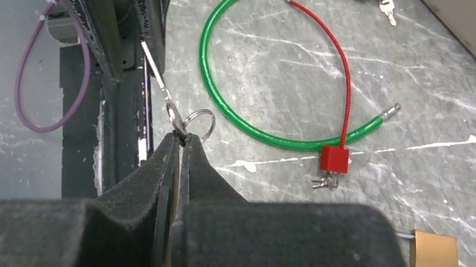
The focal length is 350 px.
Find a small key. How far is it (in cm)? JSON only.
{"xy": [385, 2], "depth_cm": 51.0}
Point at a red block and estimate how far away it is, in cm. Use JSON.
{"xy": [334, 153], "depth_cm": 43.2}
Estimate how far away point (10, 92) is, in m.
0.519
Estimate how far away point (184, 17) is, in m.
0.534
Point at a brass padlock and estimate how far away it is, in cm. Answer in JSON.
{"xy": [433, 250], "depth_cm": 40.3}
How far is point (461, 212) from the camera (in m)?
0.426
